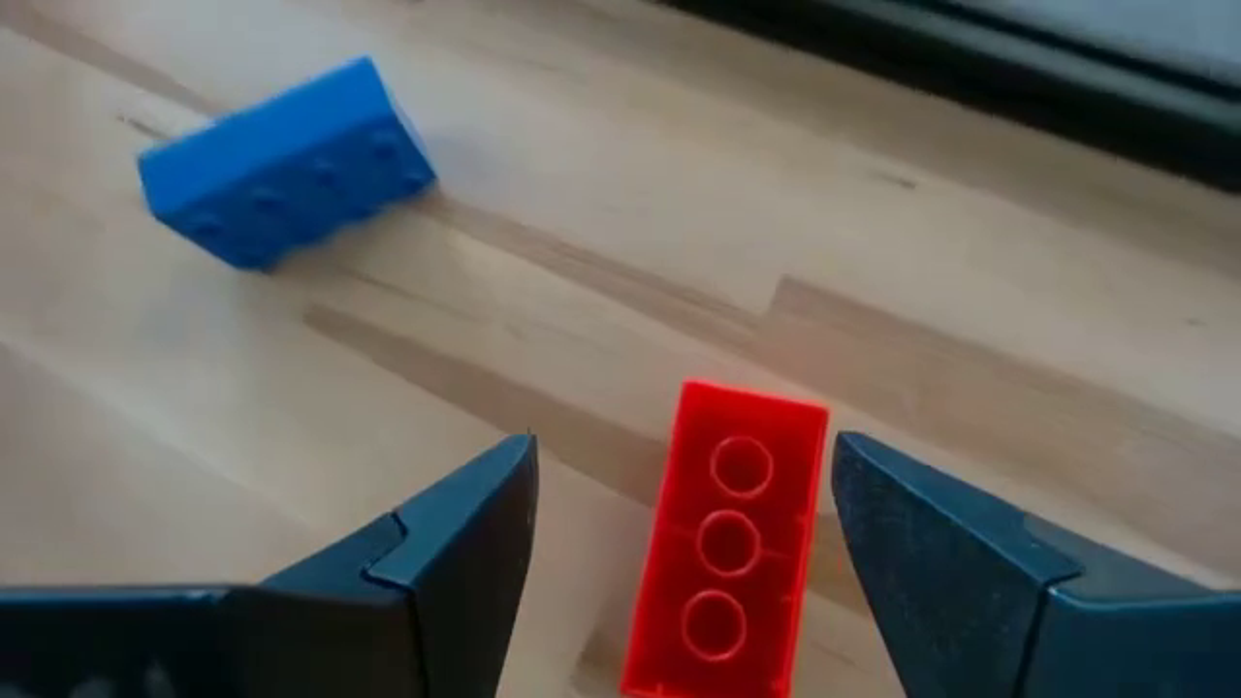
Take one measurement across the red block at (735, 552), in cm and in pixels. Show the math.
True span: about 3.1 cm
Edges: (654, 536), (806, 566)
Apparent span = sqrt((806 - 654)^2 + (566 - 536)^2) = 155 px
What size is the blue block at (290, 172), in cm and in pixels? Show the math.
True span: about 6.4 cm
Edges: (169, 225), (407, 122)
Apparent span = sqrt((407 - 169)^2 + (225 - 122)^2) = 259 px
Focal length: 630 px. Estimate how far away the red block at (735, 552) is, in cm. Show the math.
Distance = focal length * true span / apparent span = 630 * 3.1 / 155 = 12.6 cm
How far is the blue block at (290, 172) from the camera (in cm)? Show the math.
Distance = focal length * true span / apparent span = 630 * 6.4 / 259 = 15.6 cm
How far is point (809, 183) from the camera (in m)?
0.179
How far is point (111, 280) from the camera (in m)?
0.183
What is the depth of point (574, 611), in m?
0.147
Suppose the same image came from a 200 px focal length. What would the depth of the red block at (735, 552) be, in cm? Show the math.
Distance = focal length * true span / apparent span = 200 * 3.1 / 155 = 4.0 cm
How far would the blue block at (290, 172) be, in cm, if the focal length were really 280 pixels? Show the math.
Distance = focal length * true span / apparent span = 280 * 6.4 / 259 = 6.9 cm
